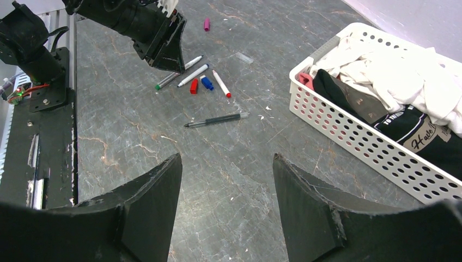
1. Tell me the sideways offset of the blue pen cap relative to the end effector.
Left 4.6 centimeters
2. Tell me whether the jaws would still fall short of the blue pen cap once pushed 58 centimeters along their axis.
No
